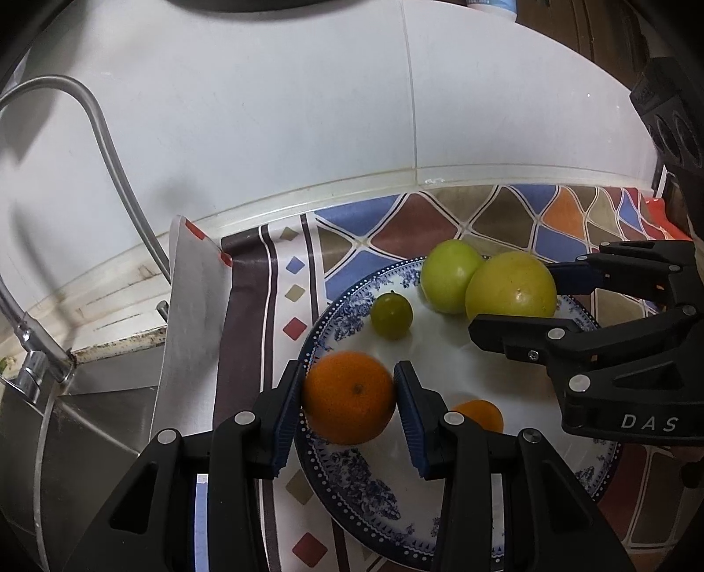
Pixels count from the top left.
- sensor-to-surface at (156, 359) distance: 0.21 meters
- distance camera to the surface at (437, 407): 0.08 meters
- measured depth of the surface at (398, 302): 0.16 meters
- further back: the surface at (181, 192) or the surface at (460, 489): The surface at (181, 192)
